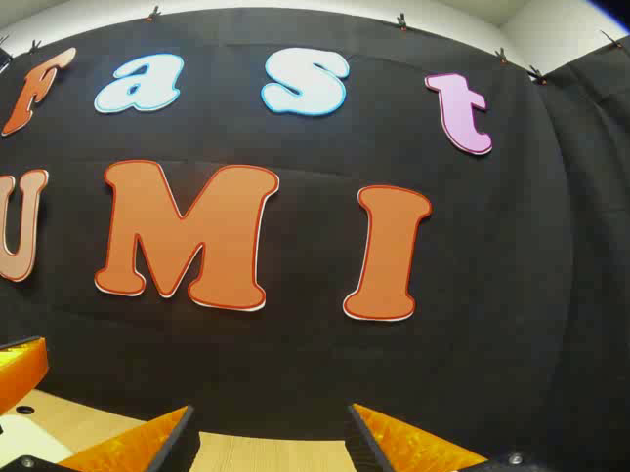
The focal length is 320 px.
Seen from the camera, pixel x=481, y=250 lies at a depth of 65.6 cm.
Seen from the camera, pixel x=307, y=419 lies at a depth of 57.3 cm.
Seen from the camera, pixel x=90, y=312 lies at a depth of 51.6 cm.
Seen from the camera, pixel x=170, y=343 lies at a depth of 53.6 cm.
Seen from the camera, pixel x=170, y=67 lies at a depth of 58.6 cm.
